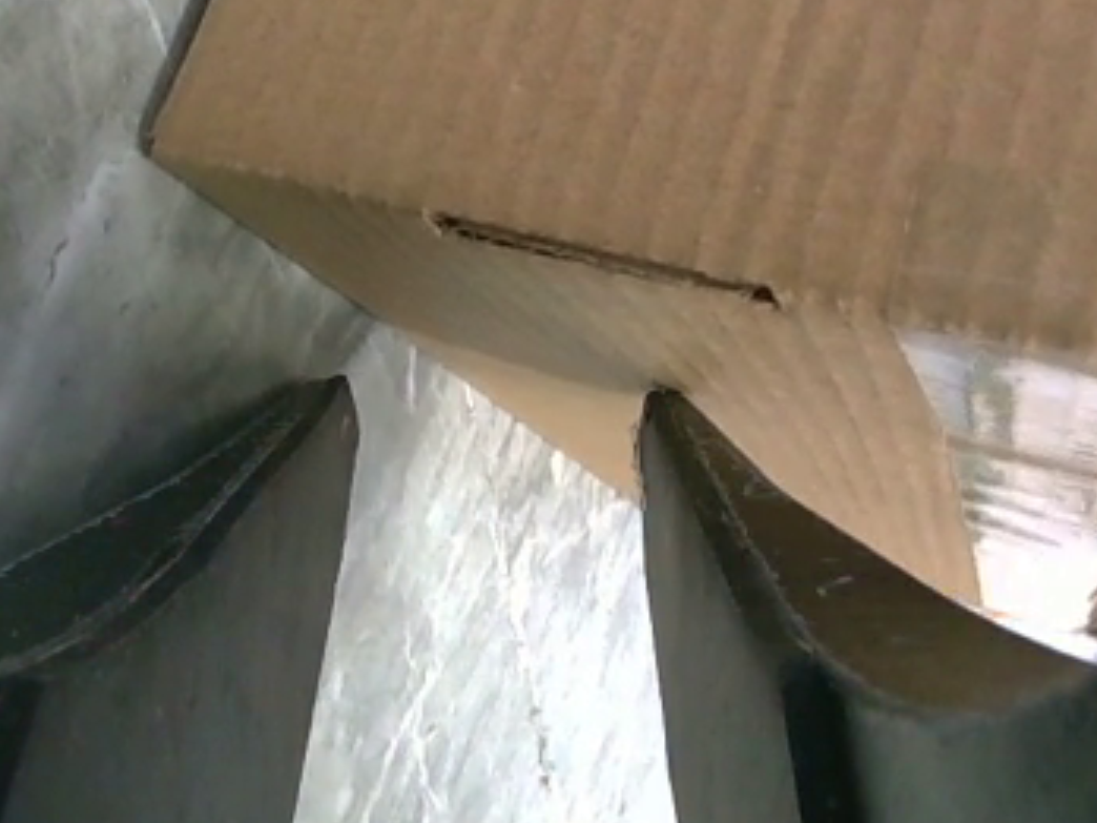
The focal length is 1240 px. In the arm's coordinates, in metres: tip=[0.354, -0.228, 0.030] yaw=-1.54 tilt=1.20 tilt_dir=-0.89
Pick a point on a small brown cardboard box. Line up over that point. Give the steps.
Small brown cardboard box: at (985, 102)
Going straight down, the gripper lands at: (350, 385)
Gap right in the picture: about -0.024 m, after correcting for the viewing angle (in raw pixels, the point is right of the landing spot)
Gap up in the picture: about 0.045 m
Picture right, in the arm's axes = (cos(yaw), sin(yaw)) = (cos(-1.54), sin(-1.54)) = (0.031, -1.000)
Picture up, in the arm's axes = (-sin(yaw), cos(yaw)) = (1.000, 0.031)
Move = gap right * picture right + gap up * picture up = -0.024 * (0.031, -1.000) + 0.045 * (1.000, 0.031) = (0.044, 0.025) m
Target = tip + move = (0.354, -0.228) + (0.044, 0.025) = (0.398, -0.203) m
Distance to move = sqrt(0.044^2 + 0.025^2) = 0.051 m
Lined up already (within 0.02 m)? 0.051 >= 0.02, so no
